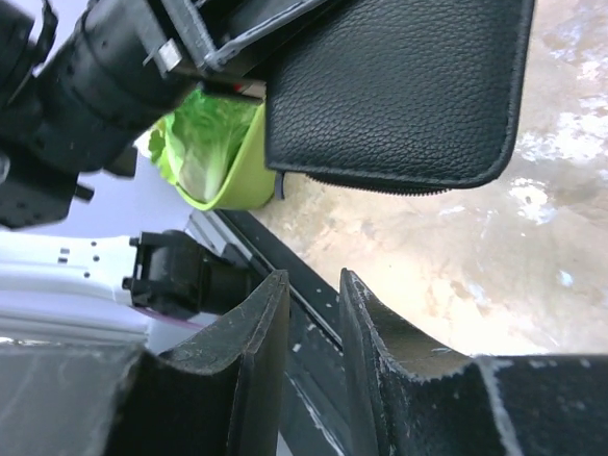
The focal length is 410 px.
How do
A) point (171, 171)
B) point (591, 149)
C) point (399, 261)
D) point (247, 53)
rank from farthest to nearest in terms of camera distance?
point (171, 171), point (399, 261), point (591, 149), point (247, 53)

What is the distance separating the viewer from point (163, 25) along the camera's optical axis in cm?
16.2

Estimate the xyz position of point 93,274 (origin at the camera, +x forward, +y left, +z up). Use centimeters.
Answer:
(41.5, 21.2, -4.7)

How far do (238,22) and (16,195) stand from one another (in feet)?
0.572

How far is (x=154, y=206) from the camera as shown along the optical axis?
74.0cm

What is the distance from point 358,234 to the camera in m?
0.406

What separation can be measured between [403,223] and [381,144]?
0.713 ft

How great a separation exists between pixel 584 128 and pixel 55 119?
1.032 ft

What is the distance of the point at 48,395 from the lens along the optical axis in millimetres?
32

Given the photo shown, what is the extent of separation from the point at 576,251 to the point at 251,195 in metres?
0.375

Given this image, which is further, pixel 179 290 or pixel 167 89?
pixel 179 290

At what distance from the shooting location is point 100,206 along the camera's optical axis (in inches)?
27.36

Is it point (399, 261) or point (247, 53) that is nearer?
point (247, 53)

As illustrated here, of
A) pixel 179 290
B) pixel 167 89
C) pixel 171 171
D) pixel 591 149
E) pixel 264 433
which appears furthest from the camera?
pixel 171 171

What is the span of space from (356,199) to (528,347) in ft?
0.715

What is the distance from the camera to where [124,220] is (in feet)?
2.368

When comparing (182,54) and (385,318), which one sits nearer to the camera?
(385,318)

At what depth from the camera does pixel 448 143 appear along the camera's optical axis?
14.5cm

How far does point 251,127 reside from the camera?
0.474 metres

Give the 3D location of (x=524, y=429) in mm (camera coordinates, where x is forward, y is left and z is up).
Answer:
(29, -16, -15)

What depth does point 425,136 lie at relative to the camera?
14.8cm

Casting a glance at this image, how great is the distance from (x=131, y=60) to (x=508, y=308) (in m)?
0.265

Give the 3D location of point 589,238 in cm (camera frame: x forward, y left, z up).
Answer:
(24.1, -17.4, -0.7)
